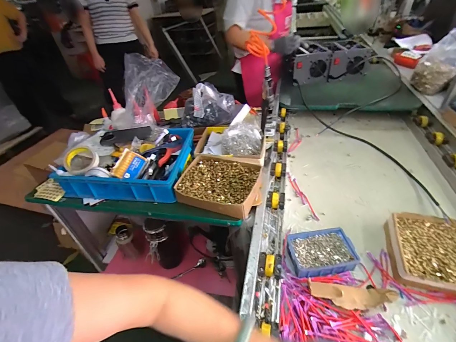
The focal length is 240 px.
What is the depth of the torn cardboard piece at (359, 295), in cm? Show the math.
Edge pixels: (308, 284), (398, 296)
Actual span ≈ 19.5 cm
Span in the image = √((398 - 308)² + (296 - 284)²) = 91 px
Depth = focal length × actual span / span in the image = 240 × 19.5 / 91 = 51.4 cm
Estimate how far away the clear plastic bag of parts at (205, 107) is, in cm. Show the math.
Edge pixels: (184, 104), (235, 104)
Actual span ≈ 20.5 cm
Span in the image = 235 - 184 = 51 px
Depth = focal length × actual span / span in the image = 240 × 20.5 / 51 = 96.5 cm
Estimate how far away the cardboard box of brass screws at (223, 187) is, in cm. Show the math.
Edge pixels: (175, 183), (261, 201)
Actual span ≈ 25.5 cm
Span in the image = √((261 - 175)² + (201 - 183)²) = 88 px
Depth = focal length × actual span / span in the image = 240 × 25.5 / 88 = 69.5 cm
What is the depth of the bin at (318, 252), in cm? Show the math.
Edge pixels: (288, 257), (354, 247)
Actual span ≈ 16.4 cm
Span in the image = √((354 - 288)² + (257 - 247)²) = 67 px
Depth = focal length × actual span / span in the image = 240 × 16.4 / 67 = 58.7 cm
